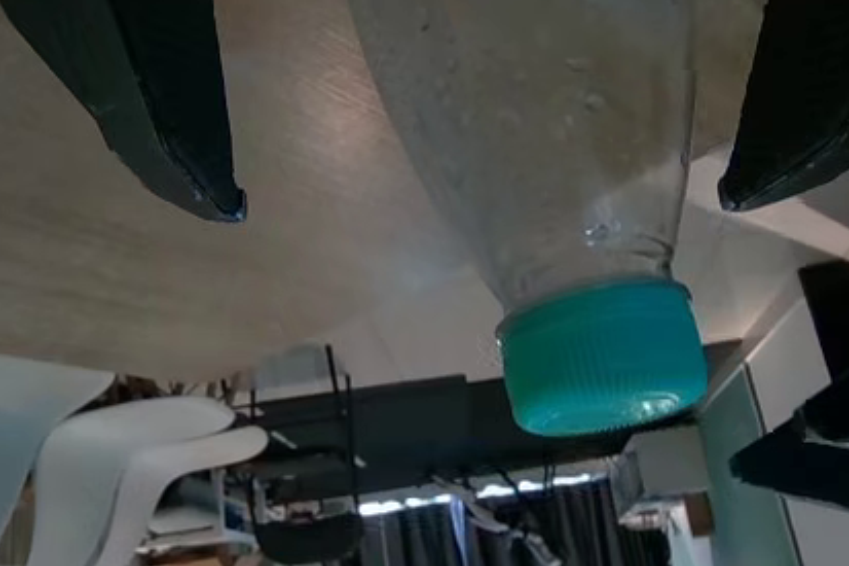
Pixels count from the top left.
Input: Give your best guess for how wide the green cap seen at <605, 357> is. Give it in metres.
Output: approx. 0.016m
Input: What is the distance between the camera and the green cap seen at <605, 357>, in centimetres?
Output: approx. 9.4cm
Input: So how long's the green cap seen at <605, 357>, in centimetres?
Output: approx. 2.4cm
